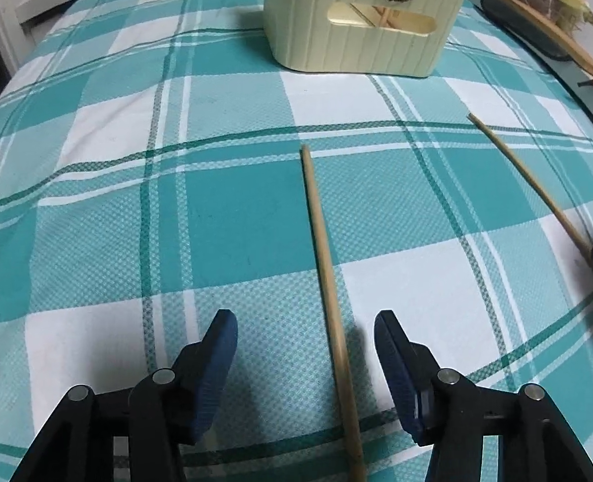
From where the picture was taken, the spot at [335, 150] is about 188 mm away.
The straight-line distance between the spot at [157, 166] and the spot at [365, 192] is 127 mm.
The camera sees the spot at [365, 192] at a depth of 175 mm.
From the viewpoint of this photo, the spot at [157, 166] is 170 mm away.
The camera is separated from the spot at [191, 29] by 258 mm.
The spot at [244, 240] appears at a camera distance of 154 mm.
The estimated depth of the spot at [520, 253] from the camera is 166 mm.
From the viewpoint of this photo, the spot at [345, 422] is 117 mm away.
